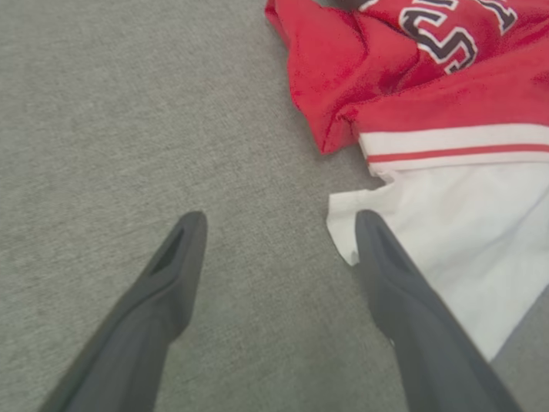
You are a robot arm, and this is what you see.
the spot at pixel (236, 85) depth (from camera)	0.208 meters
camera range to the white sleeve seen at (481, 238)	0.156 meters
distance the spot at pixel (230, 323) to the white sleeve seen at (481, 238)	0.111 meters
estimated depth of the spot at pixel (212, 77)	0.210 meters
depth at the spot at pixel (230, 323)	0.157 meters
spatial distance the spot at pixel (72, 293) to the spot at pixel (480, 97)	0.199 meters
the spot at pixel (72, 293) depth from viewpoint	0.154 meters
